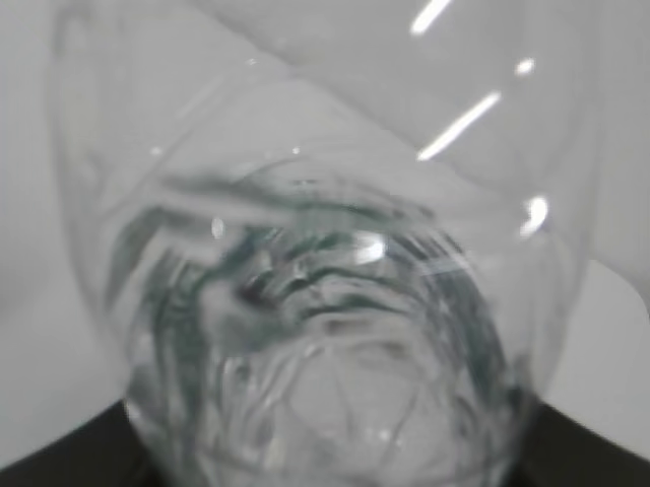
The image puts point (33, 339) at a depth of 8.7 in.
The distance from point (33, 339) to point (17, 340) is 0.2 in.
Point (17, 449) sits 7.6 in from the camera.
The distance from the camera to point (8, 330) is 8.6 in.
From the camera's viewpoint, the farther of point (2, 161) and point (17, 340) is point (2, 161).
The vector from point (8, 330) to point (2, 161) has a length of 4.0 in.
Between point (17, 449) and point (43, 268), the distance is 3.4 in.
